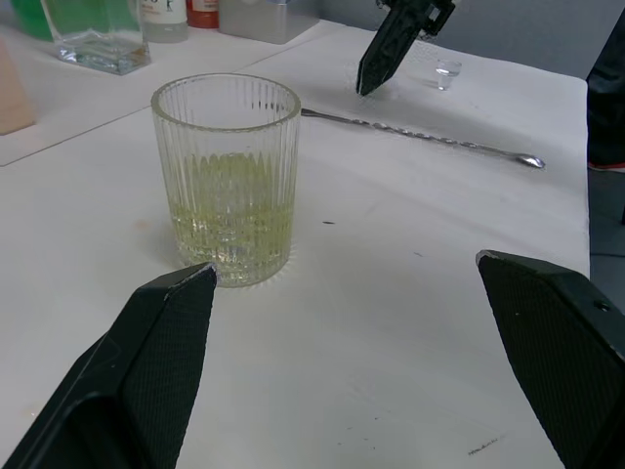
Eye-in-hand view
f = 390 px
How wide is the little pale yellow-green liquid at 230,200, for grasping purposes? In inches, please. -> 2.5 inches
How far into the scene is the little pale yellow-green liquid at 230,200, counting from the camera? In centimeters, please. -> 18.6 centimeters
